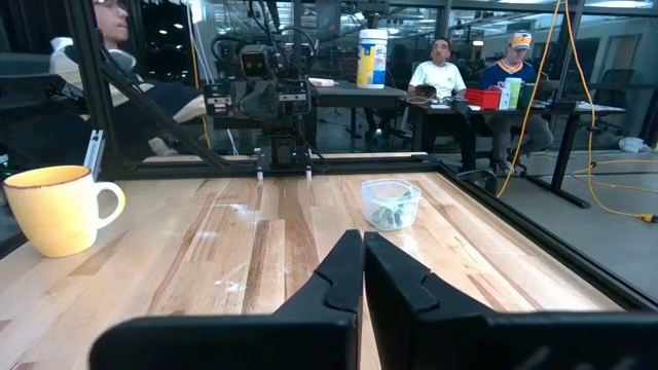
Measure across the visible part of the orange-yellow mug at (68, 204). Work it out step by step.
Real size ≈ 12.1 cm
Edge pixels: (52, 167), (87, 248)
Size in the image = √((87 − 52)² + (248 − 167)²) = 88 px
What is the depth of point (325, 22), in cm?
127.4
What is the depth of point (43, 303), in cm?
35.3
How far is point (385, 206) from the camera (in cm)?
50.7
